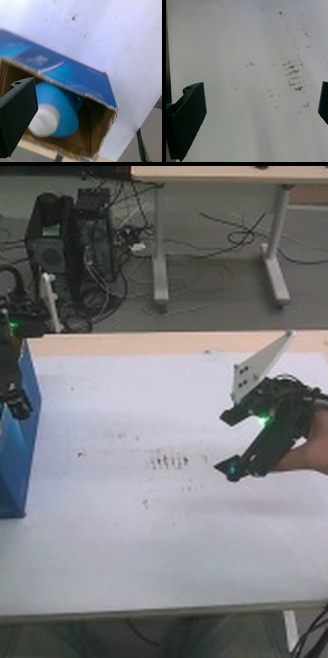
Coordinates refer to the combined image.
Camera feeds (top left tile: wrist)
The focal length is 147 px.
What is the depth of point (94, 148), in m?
0.21
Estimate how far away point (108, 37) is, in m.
0.32
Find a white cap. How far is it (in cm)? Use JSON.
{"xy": [44, 121], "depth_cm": 16.7}
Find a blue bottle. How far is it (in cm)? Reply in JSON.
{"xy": [59, 107], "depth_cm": 17.9}
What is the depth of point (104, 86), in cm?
24.8
